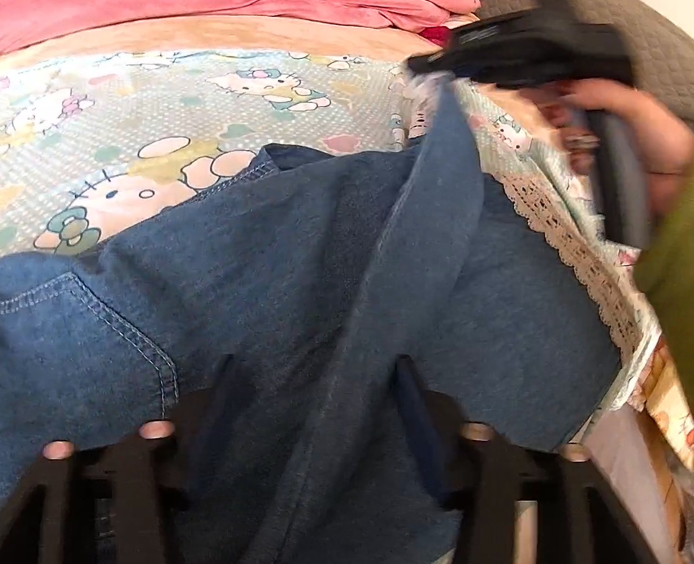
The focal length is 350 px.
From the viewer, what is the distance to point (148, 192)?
0.17m

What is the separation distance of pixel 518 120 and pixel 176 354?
2.075ft

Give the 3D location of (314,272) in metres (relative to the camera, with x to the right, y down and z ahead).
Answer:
(-0.013, -0.004, 0.139)

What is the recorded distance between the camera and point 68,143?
181mm

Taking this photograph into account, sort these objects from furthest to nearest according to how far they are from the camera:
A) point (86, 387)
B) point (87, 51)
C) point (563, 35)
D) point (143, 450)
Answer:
point (87, 51)
point (563, 35)
point (86, 387)
point (143, 450)

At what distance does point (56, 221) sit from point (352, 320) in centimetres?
17.3

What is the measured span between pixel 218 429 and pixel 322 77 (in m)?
0.39

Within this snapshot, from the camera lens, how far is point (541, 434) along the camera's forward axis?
148 millimetres

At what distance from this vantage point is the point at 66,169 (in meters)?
0.17

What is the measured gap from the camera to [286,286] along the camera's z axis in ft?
0.43

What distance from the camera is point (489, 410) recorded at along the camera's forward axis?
0.474 ft

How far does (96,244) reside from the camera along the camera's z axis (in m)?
0.14

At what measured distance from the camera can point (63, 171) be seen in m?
0.17

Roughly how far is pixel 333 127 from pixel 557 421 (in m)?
0.28

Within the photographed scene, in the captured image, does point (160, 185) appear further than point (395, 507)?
Yes

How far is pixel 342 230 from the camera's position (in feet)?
0.50

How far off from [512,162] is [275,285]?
0.33m

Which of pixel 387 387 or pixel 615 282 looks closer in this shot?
pixel 387 387

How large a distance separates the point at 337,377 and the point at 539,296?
0.504ft

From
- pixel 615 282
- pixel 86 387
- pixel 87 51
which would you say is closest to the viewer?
pixel 86 387

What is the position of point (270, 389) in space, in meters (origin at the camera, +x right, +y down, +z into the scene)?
(-0.026, 0.037, 0.114)

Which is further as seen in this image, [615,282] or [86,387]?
[615,282]

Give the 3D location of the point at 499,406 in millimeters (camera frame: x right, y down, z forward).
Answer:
(74, 59, 147)
